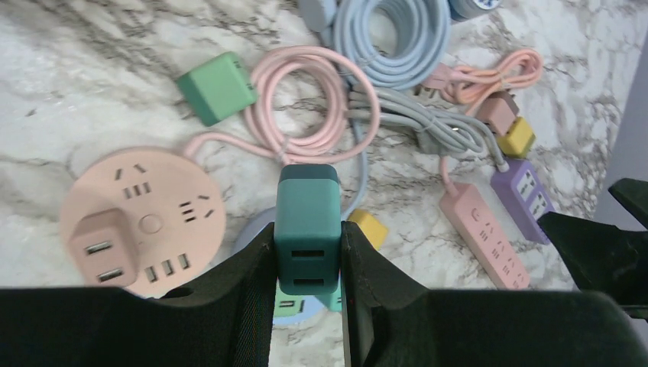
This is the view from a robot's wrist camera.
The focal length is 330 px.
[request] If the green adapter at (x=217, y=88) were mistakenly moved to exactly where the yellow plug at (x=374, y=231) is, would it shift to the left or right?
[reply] right
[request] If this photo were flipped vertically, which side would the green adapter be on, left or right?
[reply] left
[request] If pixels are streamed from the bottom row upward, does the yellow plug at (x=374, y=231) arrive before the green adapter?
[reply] yes
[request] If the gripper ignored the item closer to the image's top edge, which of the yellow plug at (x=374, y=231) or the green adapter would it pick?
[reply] the yellow plug
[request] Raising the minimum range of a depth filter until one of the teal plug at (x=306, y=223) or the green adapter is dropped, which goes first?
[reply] the teal plug
